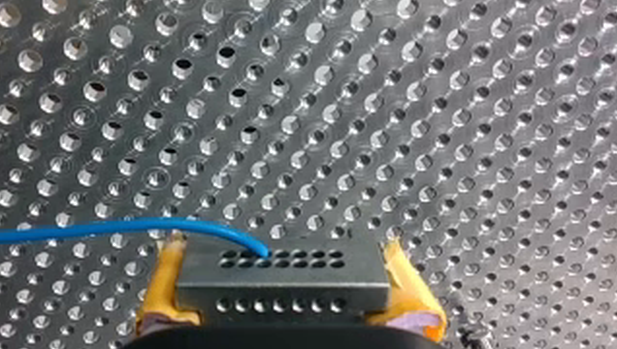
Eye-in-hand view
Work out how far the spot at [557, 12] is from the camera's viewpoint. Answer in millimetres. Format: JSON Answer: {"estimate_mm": 267}
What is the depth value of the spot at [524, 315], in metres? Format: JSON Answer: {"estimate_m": 0.373}
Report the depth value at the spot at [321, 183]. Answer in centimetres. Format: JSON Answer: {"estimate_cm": 29.6}
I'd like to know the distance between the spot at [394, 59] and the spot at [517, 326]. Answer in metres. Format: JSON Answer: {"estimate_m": 0.203}
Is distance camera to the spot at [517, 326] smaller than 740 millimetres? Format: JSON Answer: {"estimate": true}
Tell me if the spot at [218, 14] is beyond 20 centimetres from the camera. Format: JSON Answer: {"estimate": true}
